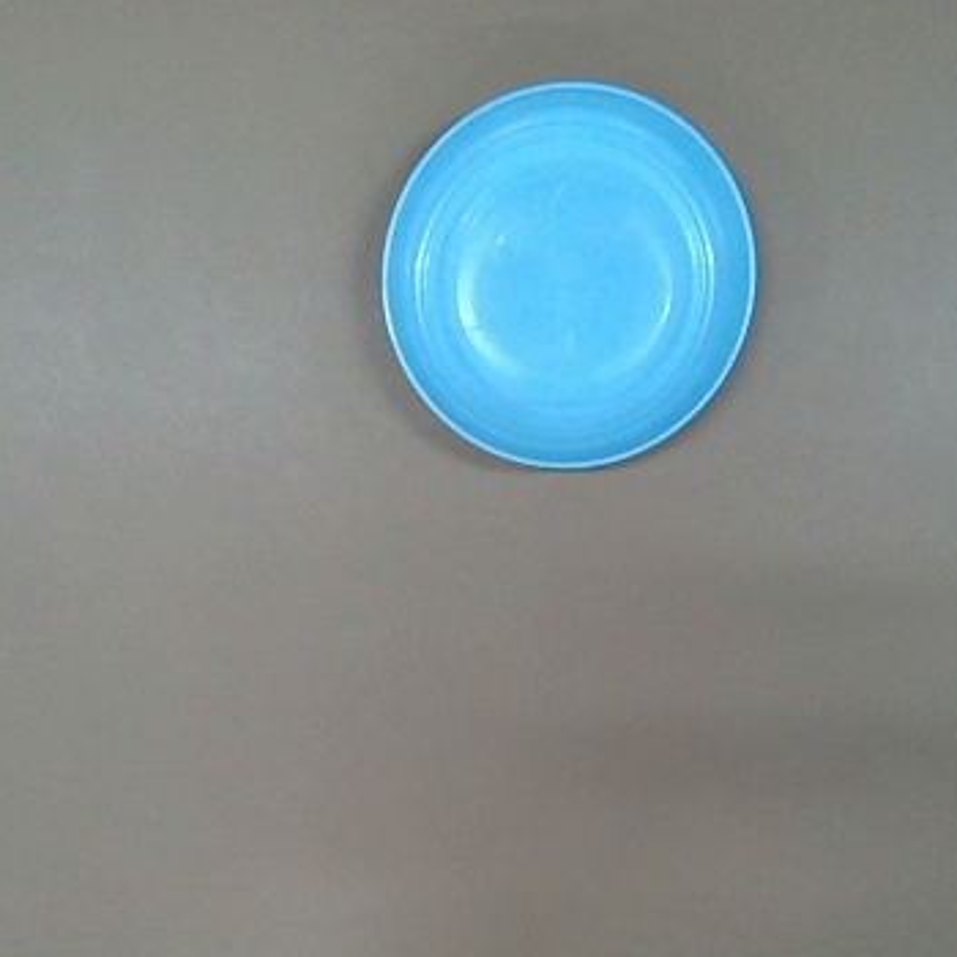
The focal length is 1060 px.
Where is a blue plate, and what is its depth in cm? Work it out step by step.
Location: (572, 258)
Endpoints: (568, 83), (568, 466)
Apparent size = 466 - 83 = 383 px
Actual size ≈ 19.9 cm
Distance from the camera = focal length × actual size / apparent size = 1060 × 19.9 / 383 = 55.1 cm
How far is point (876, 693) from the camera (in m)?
0.628
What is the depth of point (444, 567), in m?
0.622
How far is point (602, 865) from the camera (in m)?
0.652
